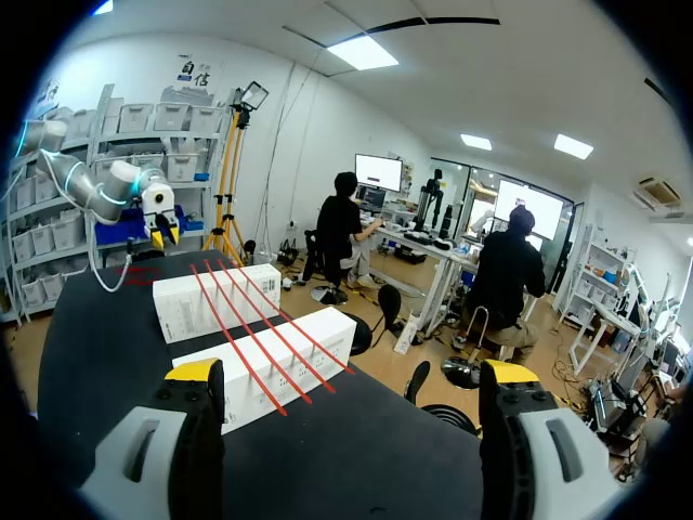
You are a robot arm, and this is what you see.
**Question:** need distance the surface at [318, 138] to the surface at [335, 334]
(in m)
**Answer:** 3.16 m

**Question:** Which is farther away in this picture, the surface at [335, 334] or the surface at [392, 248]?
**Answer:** the surface at [392, 248]

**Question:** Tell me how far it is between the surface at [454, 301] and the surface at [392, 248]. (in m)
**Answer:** 2.00 m

